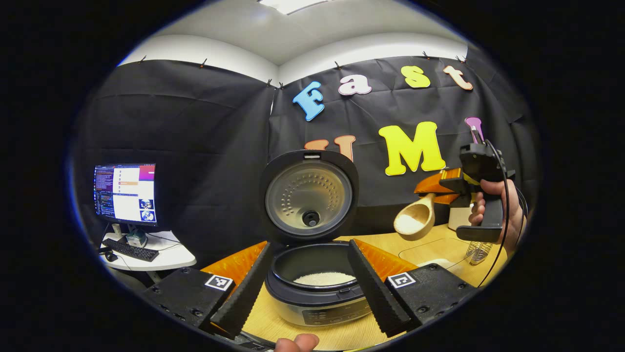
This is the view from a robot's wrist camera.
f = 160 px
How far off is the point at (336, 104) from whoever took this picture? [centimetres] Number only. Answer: 85.6
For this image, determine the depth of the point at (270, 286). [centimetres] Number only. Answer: 17.2
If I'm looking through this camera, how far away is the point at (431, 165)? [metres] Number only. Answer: 0.592
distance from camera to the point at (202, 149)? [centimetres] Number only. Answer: 70.9
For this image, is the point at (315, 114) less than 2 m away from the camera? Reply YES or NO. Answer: YES
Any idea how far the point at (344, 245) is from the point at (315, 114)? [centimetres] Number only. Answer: 87.9
